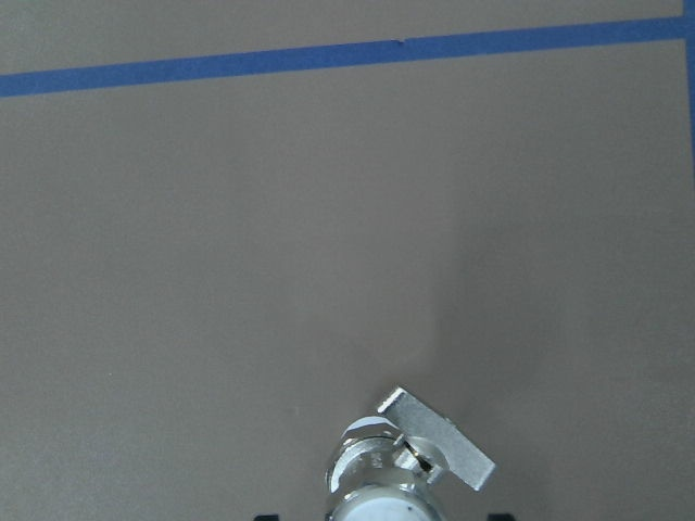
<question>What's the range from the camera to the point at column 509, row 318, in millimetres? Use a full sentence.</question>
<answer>The estimated depth of the point at column 509, row 318 from the camera is 234 mm.</answer>
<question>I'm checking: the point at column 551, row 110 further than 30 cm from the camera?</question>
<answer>No</answer>
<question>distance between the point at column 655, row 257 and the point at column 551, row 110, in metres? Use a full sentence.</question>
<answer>In the real scene, the point at column 655, row 257 and the point at column 551, row 110 are separated by 0.083 m, point to point.</answer>
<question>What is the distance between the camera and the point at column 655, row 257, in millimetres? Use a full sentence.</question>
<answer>The point at column 655, row 257 sits 232 mm from the camera.</answer>
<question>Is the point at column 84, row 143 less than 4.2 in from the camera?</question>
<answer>No</answer>
